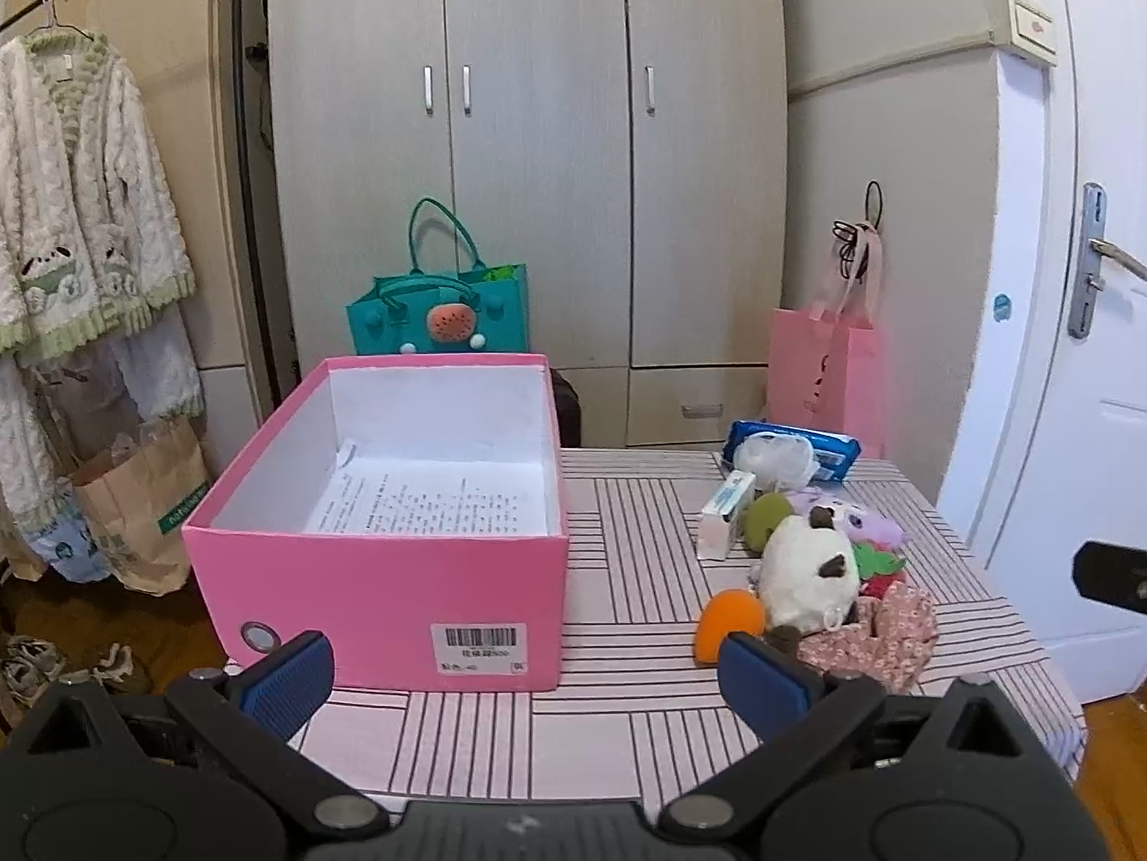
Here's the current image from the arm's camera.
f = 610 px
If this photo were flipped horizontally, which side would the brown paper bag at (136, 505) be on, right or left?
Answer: Right
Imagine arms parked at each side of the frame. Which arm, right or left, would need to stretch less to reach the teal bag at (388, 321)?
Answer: Left
